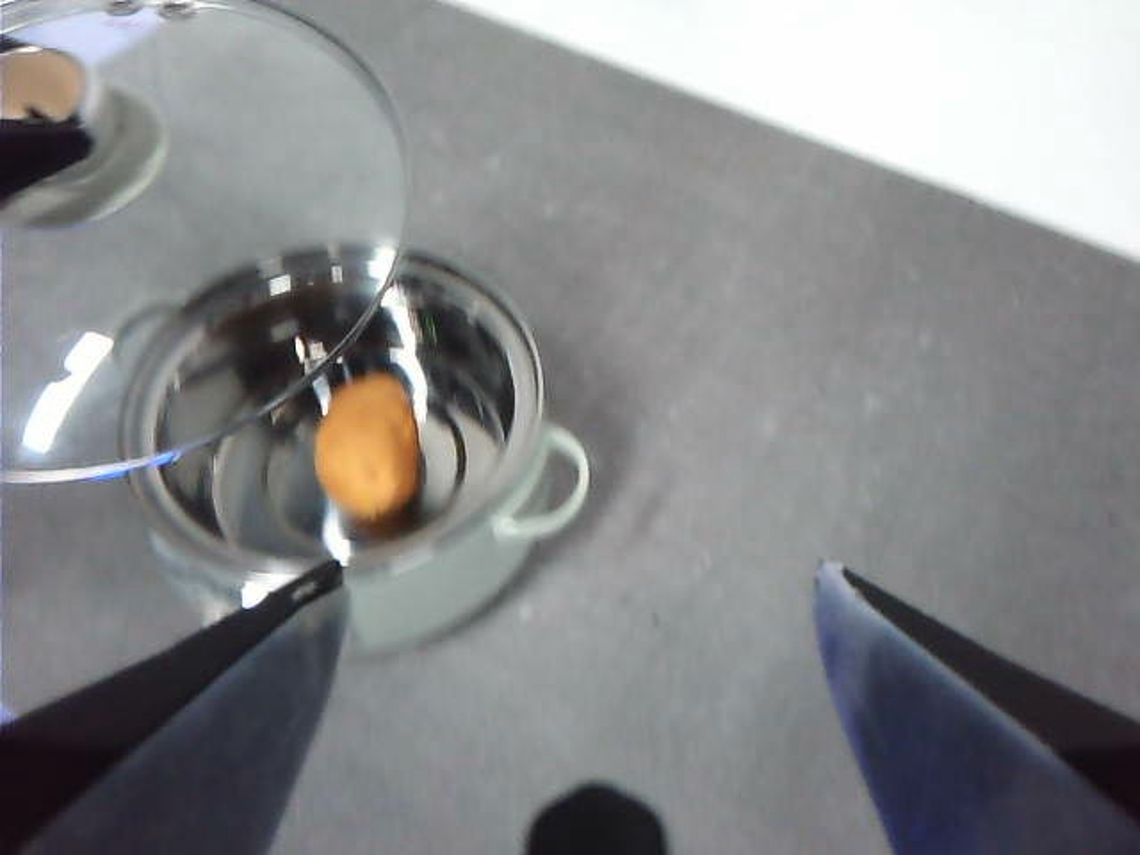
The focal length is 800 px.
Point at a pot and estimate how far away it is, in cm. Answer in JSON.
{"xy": [446, 570], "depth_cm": 43.7}
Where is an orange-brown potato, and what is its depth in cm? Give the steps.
Location: (366, 446)
Edge pixels: (367, 373), (367, 529)
Size in pixels = 529 − 373 = 156 px
Actual size ≈ 9.9 cm
Depth = focal length × actual size / size in pixels = 800 × 9.9 / 156 = 50.8 cm
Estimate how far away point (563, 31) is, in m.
0.870
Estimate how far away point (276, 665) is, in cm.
10.2
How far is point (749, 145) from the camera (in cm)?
79.5
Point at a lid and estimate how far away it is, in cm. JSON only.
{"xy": [179, 232], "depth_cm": 70.1}
